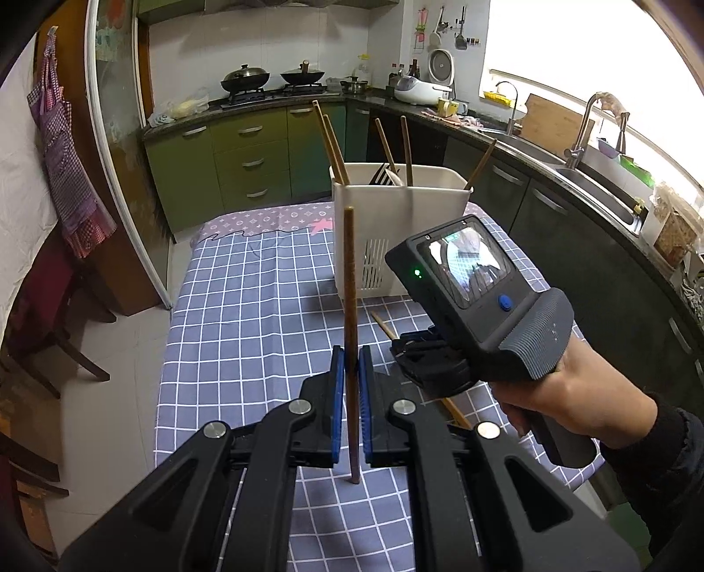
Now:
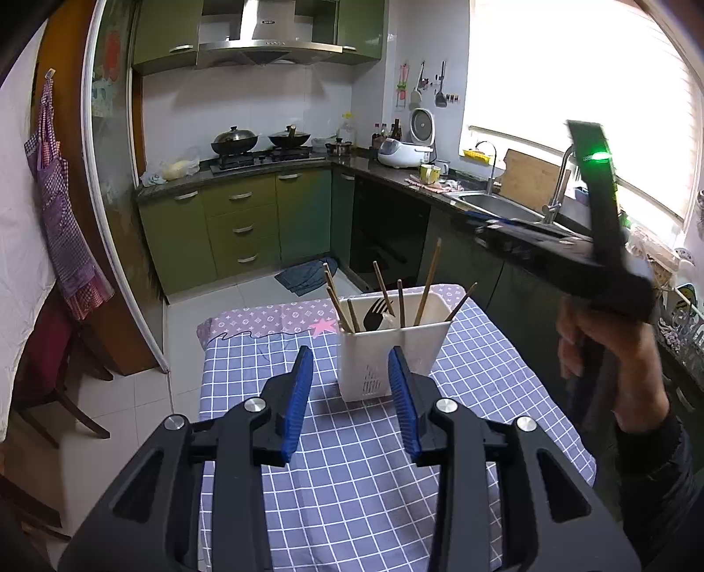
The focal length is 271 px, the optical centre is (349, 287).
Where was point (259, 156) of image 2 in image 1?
[270, 93]
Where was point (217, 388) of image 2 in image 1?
[197, 287]
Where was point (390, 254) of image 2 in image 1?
hidden
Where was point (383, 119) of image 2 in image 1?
[400, 60]
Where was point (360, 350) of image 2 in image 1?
[356, 214]
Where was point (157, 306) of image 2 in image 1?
[163, 245]
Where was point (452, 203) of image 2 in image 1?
[470, 133]
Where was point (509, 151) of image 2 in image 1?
[531, 95]
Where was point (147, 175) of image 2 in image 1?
[154, 116]
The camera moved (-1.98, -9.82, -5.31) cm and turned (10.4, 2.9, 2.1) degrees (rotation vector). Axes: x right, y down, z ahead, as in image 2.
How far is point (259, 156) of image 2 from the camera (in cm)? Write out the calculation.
Match in image 1: (270, 93)
Lens distortion: too large to triangulate
Depth ≈ 170.7 cm
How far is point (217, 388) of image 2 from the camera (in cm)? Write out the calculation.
Match in image 1: (197, 287)
Lens distortion: too large to triangulate
Depth ≈ 39.0 cm
